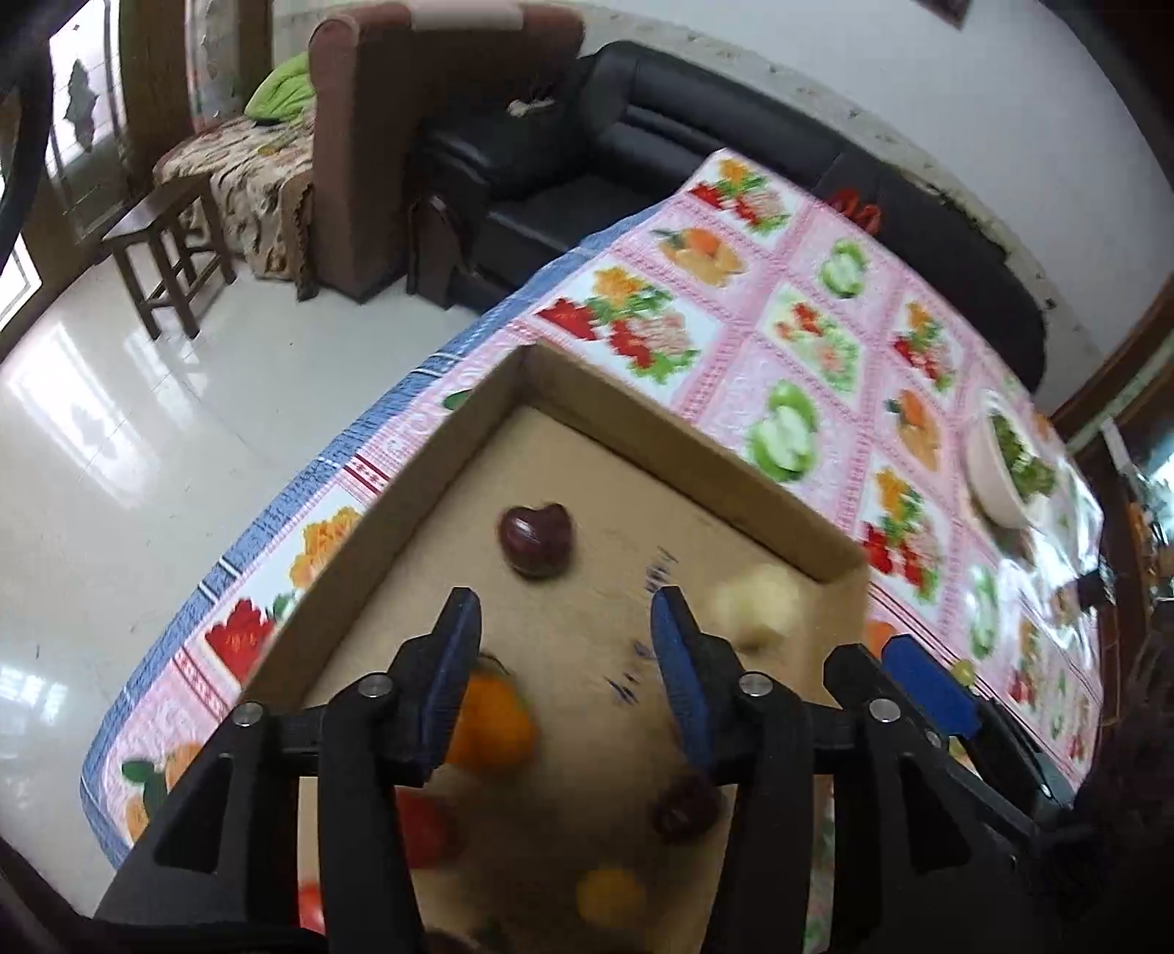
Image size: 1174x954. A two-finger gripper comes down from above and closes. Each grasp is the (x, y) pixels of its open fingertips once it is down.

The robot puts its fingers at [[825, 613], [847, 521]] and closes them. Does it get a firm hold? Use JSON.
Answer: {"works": false, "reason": "off_balance"}

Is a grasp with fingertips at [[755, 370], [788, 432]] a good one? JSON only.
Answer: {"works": false, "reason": "misses"}

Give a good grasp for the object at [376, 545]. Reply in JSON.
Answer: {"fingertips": [[417, 432], [519, 465]]}

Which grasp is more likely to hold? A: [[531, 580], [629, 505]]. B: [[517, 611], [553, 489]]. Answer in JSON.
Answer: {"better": "B", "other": "slips"}

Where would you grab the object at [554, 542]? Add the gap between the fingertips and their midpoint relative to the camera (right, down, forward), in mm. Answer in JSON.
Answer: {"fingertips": [[472, 519], [588, 575]], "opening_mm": 52, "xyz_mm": [-14, 26, 179]}

